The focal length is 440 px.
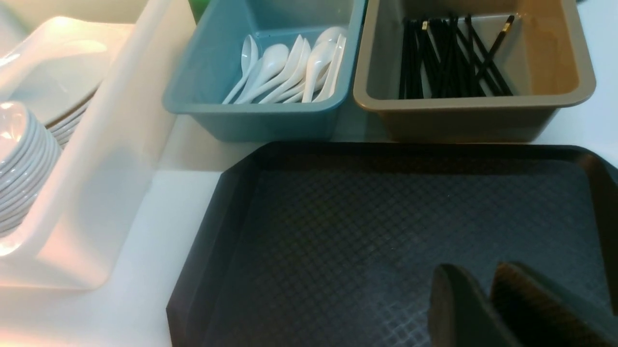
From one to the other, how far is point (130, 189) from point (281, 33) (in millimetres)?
355

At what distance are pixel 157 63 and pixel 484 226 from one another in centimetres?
44.1

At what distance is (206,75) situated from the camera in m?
0.596

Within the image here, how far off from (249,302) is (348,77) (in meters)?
0.265

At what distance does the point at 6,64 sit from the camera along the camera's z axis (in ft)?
2.225

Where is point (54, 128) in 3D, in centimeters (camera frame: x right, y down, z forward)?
(-33.8, -6.8, 56.5)

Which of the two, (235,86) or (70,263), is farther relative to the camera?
(235,86)

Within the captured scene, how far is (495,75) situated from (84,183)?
1.611 ft

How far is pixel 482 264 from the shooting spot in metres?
0.415

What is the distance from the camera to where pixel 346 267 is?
1.458 feet

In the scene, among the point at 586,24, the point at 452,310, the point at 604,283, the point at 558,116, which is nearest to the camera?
the point at 452,310

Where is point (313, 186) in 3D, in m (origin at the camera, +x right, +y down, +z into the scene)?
(-0.006, 0.006, 0.514)

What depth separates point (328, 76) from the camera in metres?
0.584

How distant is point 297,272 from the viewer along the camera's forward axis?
453 millimetres

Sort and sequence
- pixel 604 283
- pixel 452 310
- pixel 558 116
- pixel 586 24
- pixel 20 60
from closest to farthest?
pixel 452 310 < pixel 604 283 < pixel 558 116 < pixel 586 24 < pixel 20 60

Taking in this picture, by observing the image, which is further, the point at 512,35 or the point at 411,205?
the point at 512,35

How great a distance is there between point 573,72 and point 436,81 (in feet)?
0.552

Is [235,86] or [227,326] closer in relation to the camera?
[227,326]

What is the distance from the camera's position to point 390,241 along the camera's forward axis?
1.480 feet

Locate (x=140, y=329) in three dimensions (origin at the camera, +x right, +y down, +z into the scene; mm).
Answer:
(-184, 154, 458)

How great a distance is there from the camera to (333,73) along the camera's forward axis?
1.916 ft

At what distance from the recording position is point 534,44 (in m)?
0.552

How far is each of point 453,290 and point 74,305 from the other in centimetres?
51.5
